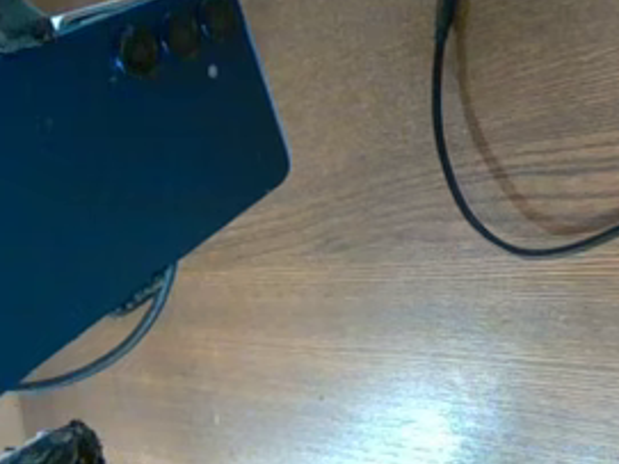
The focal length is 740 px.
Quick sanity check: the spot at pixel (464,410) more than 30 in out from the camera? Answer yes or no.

No.

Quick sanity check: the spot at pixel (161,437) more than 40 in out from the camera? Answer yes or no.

No.

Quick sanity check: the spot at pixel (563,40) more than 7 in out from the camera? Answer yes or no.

Yes.

